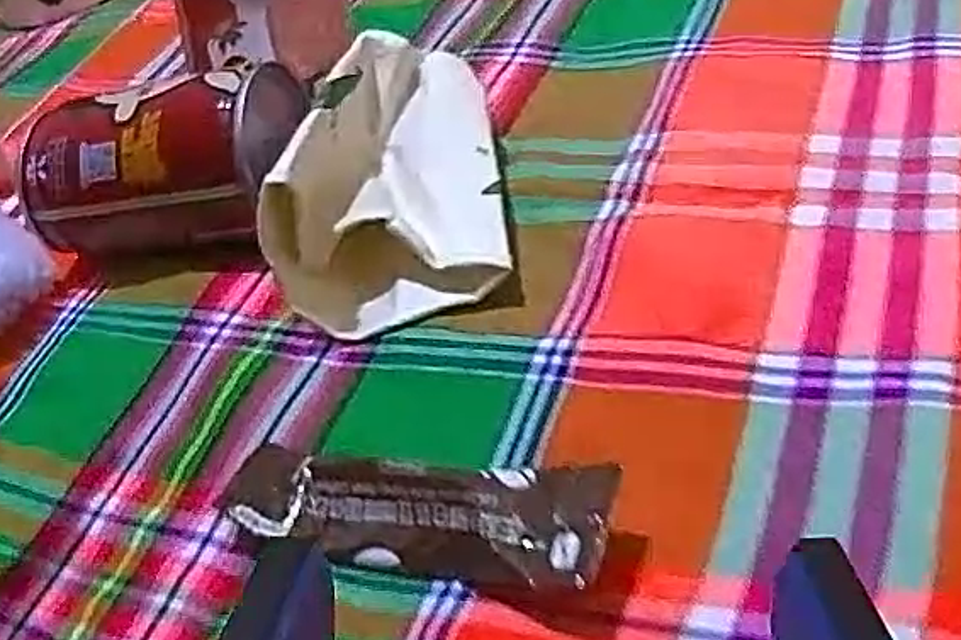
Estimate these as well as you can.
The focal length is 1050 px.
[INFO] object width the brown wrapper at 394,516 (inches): 1
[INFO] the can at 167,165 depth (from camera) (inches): 11
